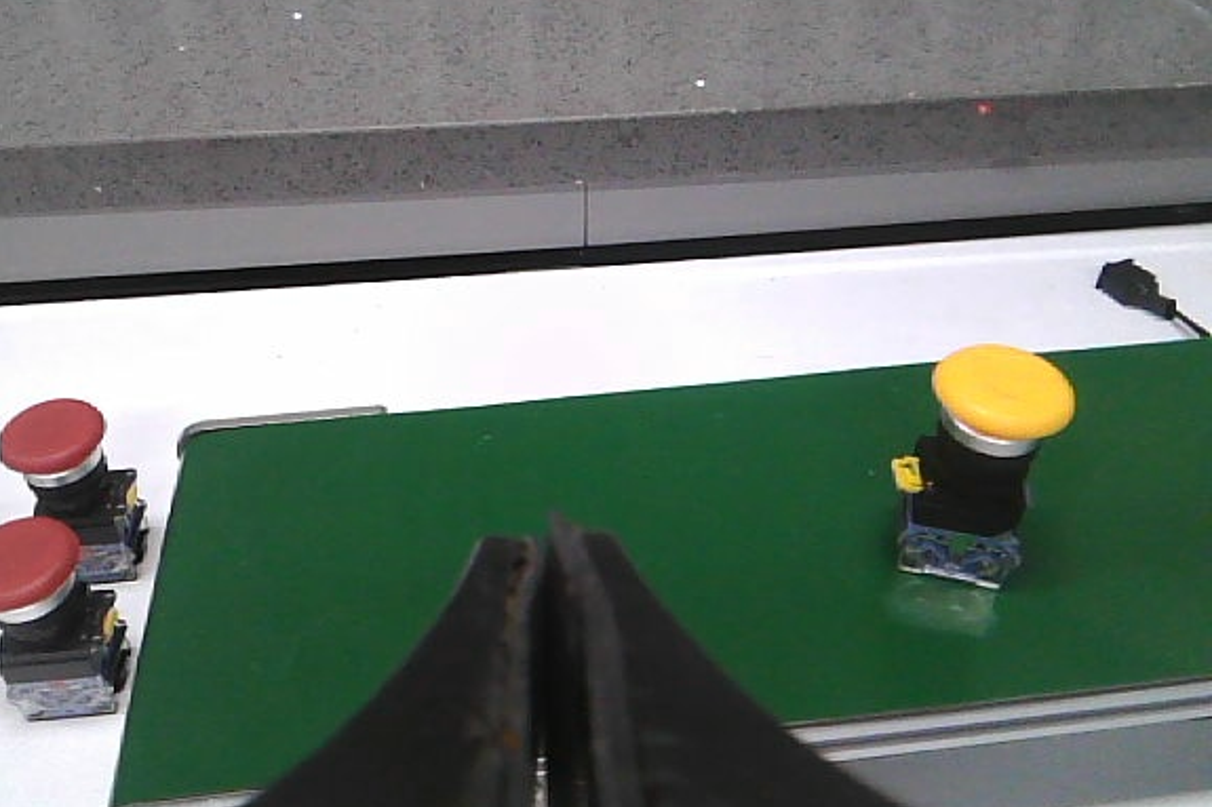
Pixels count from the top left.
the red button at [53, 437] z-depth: 38.7 cm
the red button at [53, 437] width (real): 3.6 cm
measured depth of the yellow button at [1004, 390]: 30.9 cm
